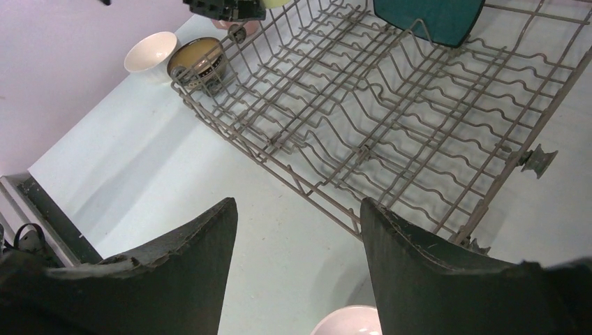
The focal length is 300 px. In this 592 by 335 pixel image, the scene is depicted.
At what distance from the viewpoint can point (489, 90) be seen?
41.3 centimetres

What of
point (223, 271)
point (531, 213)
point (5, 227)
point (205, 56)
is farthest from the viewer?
point (5, 227)

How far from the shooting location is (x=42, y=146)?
2.121 ft

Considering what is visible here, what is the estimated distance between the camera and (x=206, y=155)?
0.50 metres

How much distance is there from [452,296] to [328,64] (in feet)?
1.68

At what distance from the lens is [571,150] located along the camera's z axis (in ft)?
1.14

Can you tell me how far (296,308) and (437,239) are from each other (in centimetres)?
28.9

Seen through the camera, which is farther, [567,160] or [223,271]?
[567,160]

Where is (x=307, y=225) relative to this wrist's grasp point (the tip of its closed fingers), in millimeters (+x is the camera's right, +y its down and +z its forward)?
(12, 56, 238)

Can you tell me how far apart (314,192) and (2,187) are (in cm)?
64.5

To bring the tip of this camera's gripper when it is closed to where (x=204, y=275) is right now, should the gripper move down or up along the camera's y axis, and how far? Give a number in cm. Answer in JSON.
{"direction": "down", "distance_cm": 1.8}

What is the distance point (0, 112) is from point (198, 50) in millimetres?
401

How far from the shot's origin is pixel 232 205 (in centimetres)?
14.1

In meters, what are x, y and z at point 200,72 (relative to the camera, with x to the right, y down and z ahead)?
(-0.171, -0.166, 0.519)

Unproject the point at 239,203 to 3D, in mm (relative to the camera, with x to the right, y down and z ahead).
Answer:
(-86, 51, 433)

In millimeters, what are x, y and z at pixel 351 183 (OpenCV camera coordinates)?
(70, 21, 399)

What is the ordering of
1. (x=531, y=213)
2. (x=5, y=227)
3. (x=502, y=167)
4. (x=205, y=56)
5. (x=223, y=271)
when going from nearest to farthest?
(x=223, y=271)
(x=531, y=213)
(x=502, y=167)
(x=205, y=56)
(x=5, y=227)

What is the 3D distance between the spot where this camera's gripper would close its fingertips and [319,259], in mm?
233

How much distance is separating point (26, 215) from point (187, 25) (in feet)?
1.73

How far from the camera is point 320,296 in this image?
0.34 metres

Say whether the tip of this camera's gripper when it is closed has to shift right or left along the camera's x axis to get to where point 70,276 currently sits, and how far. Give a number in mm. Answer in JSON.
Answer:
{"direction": "left", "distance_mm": 33}

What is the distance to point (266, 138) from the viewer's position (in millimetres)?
477

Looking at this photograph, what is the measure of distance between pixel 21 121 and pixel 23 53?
0.13 m

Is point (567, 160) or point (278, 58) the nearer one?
point (567, 160)

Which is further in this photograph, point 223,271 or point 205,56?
point 205,56

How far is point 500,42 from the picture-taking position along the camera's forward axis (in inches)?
17.68

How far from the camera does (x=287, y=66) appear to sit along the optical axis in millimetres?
552
